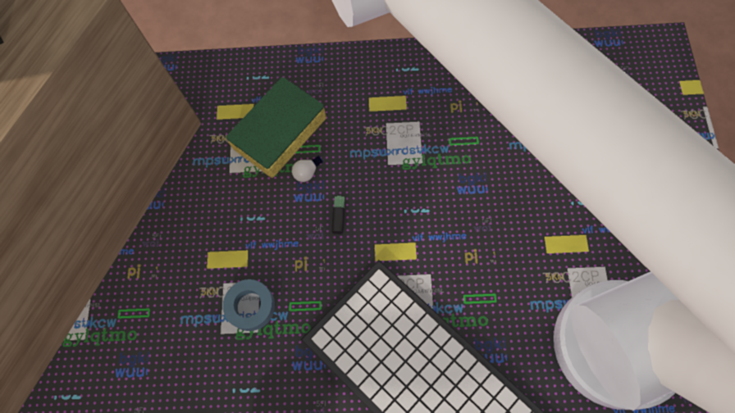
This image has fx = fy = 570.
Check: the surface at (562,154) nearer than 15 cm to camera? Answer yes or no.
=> No
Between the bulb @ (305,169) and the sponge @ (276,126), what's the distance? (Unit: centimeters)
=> 6.8 cm
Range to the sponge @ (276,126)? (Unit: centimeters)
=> 72.4 cm
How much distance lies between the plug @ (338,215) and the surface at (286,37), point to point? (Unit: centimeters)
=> 114.0 cm
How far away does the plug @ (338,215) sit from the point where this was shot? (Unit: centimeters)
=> 70.0 cm
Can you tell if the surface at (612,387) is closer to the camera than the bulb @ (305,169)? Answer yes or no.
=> Yes
